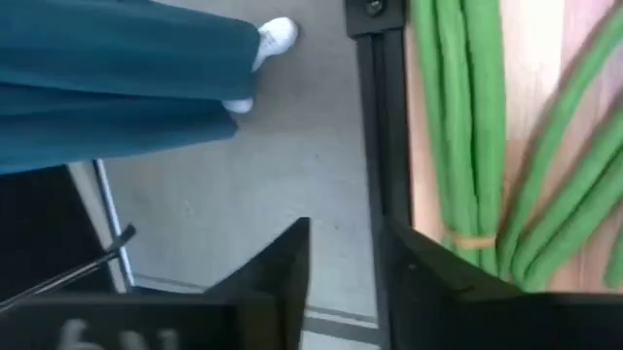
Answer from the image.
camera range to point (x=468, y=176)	136 millimetres.
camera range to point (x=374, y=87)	143 millimetres.
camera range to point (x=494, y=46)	121 millimetres.
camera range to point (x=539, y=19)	114 millimetres.
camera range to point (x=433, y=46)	126 millimetres.
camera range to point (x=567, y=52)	113 millimetres.
